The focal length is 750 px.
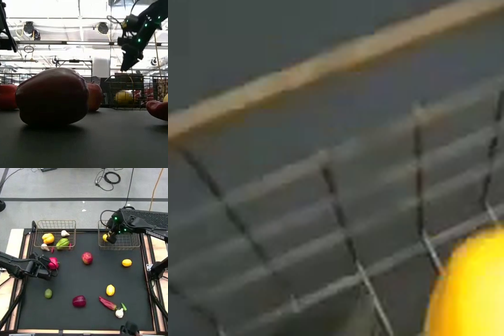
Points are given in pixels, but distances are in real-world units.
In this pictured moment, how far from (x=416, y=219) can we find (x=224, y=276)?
0.069 metres

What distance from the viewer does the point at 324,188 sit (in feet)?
0.924

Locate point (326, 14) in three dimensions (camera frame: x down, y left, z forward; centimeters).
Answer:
(-5.8, 0.2, 29.9)

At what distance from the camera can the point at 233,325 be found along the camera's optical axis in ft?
0.883

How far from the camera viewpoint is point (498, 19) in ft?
0.969

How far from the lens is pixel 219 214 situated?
281 millimetres

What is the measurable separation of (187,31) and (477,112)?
11.1 cm

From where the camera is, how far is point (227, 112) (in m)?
0.155

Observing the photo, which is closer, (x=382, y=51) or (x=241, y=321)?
(x=382, y=51)

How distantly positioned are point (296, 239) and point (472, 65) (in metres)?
0.094

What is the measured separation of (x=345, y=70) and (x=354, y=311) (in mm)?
71

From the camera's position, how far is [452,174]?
280mm

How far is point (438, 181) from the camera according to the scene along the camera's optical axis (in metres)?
0.279

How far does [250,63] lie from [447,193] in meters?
0.091

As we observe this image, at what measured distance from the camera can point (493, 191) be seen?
0.910 ft

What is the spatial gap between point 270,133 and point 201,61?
3.7 centimetres

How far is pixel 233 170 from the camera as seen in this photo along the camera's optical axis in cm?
28.4

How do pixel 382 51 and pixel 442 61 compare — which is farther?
pixel 442 61

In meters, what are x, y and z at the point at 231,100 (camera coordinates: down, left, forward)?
(-0.013, 0.019, 0.156)

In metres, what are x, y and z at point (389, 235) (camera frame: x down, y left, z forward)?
(0.024, -0.020, 0.275)
